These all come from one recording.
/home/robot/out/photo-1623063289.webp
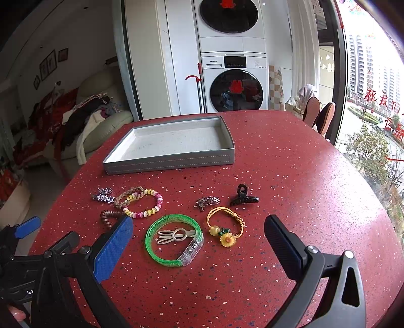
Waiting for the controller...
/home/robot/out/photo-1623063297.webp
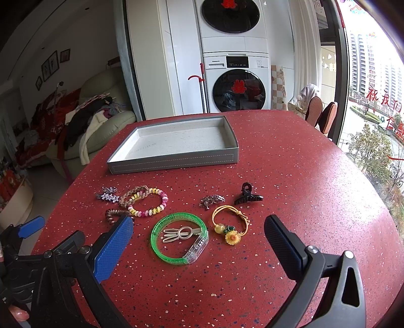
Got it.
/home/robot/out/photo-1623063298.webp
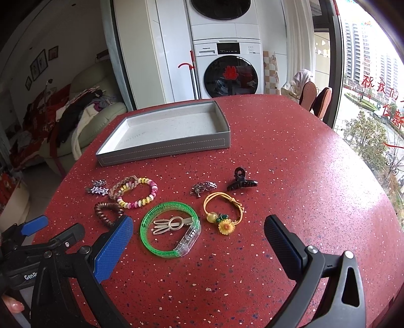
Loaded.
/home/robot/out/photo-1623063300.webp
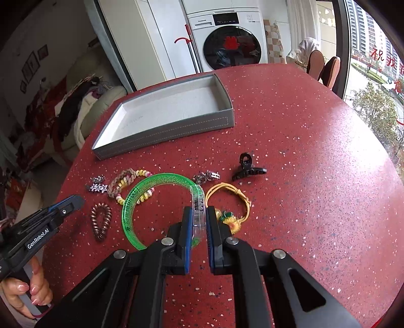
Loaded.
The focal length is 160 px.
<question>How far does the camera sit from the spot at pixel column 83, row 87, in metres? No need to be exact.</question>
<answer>0.88</answer>
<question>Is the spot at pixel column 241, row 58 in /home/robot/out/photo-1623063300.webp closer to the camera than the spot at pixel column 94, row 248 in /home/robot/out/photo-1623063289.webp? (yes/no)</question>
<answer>no</answer>
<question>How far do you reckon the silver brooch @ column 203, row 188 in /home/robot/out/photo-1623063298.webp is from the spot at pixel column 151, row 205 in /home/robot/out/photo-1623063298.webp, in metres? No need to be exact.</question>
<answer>0.08</answer>
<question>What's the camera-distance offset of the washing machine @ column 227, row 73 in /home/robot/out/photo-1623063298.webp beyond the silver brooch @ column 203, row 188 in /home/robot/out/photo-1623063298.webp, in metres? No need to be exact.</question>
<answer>0.93</answer>
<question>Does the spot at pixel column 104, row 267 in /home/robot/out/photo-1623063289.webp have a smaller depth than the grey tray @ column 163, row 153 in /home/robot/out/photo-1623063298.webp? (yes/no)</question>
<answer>yes</answer>
